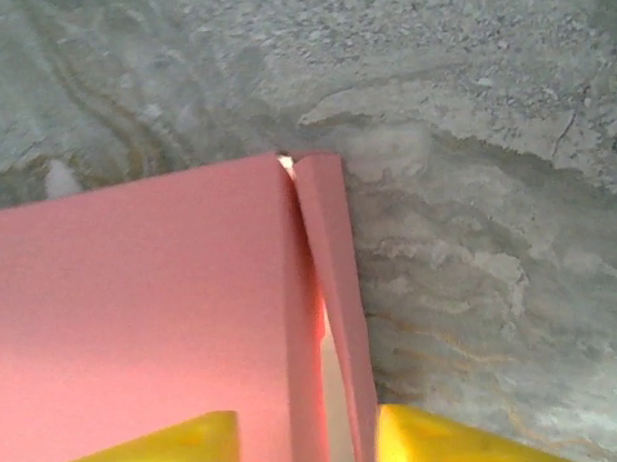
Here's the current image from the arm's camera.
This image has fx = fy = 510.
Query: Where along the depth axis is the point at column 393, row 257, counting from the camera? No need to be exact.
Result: Approx. 14 centimeters.
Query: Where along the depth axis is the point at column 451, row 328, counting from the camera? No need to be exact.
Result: Approx. 14 centimeters.
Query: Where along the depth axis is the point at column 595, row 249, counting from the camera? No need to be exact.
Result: Approx. 12 centimeters.
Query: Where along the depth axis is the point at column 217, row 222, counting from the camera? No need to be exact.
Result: Approx. 14 centimeters.
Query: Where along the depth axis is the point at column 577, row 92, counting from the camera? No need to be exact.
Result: Approx. 12 centimeters.
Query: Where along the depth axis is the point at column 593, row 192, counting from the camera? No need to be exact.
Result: Approx. 12 centimeters.
